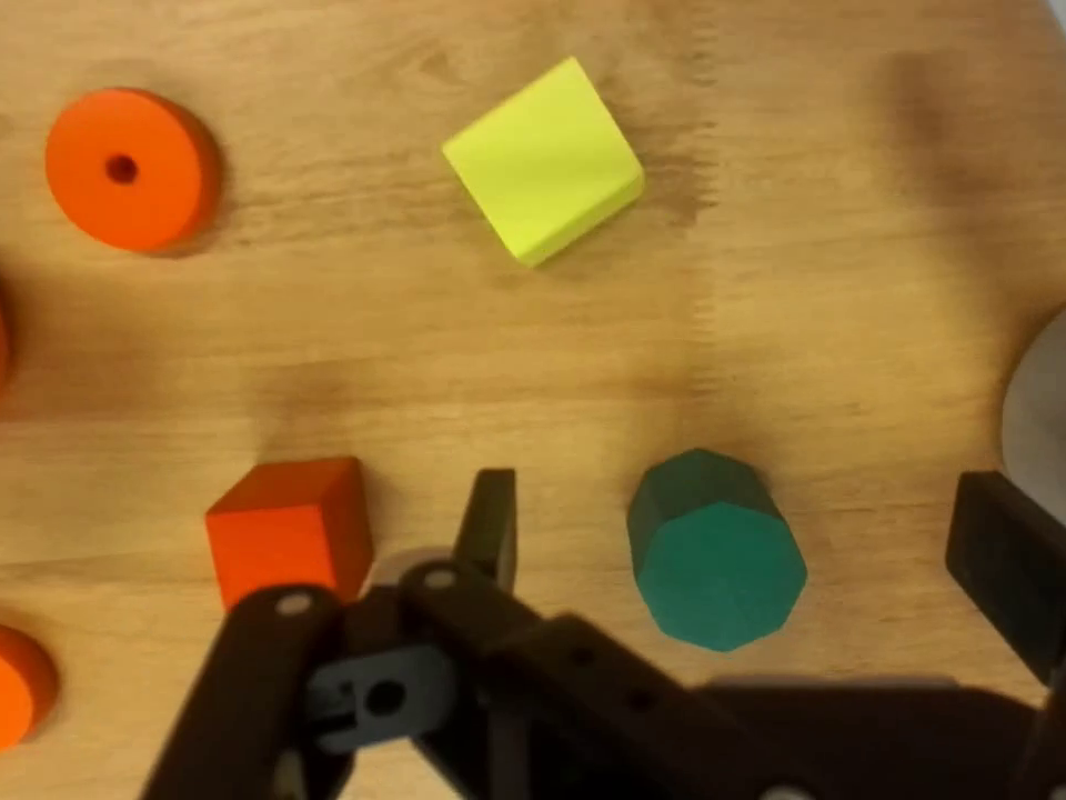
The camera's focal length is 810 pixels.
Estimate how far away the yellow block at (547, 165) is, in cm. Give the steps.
Actual size ≈ 3.4 cm
Edge pixels: (481, 211), (614, 120)
Size in the image = √((614 - 481)² + (211 - 120)²) = 161 px
Depth = focal length × actual size / size in the image = 810 × 3.4 / 161 = 17.1 cm
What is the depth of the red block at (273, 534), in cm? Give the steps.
Actual size ≈ 4.1 cm
Edge pixels: (208, 540), (370, 526)
Size in the image = √((370 - 208)² + (540 - 526)²) = 163 px
Depth = focal length × actual size / size in the image = 810 × 4.1 / 163 = 20.4 cm
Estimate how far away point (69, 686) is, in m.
0.234
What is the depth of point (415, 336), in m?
0.211
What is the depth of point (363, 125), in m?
0.197
